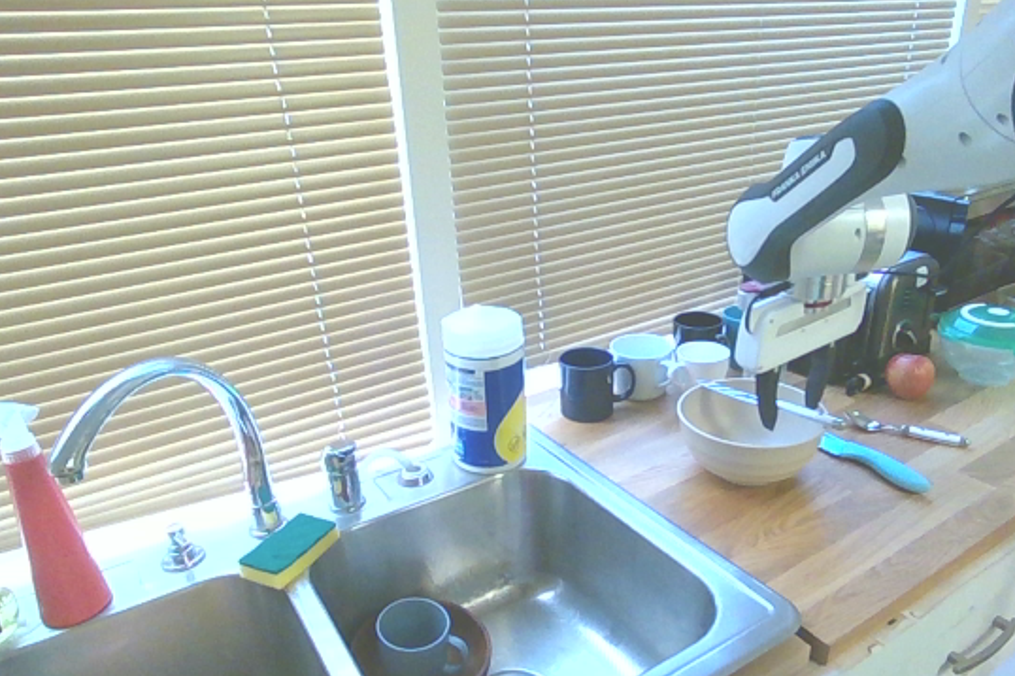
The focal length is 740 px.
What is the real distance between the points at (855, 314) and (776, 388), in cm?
14.3
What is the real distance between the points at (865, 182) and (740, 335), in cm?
29.5
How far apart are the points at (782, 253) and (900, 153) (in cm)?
16.5
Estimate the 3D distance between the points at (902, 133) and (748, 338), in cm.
32.9
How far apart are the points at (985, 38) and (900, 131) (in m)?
0.080
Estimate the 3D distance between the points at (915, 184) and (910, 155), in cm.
2.7
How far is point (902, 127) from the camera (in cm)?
54.1
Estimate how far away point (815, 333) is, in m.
0.885
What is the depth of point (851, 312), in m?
0.913
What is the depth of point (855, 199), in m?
0.597
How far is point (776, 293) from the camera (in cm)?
83.7
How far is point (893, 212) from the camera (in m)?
0.705
